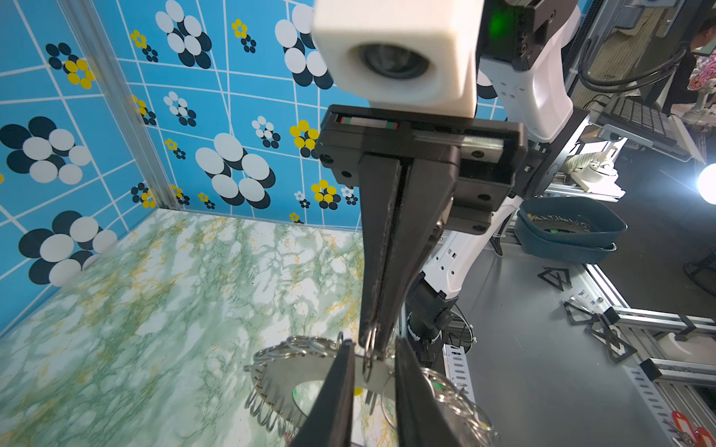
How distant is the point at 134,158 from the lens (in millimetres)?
666

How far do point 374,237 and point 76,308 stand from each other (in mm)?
716

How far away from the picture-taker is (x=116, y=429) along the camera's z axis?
1.209 feet

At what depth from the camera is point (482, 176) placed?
122 mm

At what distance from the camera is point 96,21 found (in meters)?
0.515

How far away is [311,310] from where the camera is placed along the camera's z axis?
1.773 ft

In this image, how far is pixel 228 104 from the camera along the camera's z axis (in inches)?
24.17

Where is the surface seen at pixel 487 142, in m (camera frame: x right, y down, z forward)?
(0.052, -0.027, 0.113)

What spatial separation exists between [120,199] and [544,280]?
3.727 feet

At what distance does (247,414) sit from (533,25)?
1.875 feet

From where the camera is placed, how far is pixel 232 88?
0.593m

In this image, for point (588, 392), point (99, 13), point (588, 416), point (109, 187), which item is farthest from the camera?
point (109, 187)

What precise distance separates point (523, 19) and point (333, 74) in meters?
0.170

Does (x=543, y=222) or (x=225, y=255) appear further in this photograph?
(x=543, y=222)

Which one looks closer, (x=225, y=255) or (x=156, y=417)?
(x=156, y=417)

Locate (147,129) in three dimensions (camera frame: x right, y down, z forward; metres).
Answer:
(-0.601, -0.192, 0.658)

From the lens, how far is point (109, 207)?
61.8cm
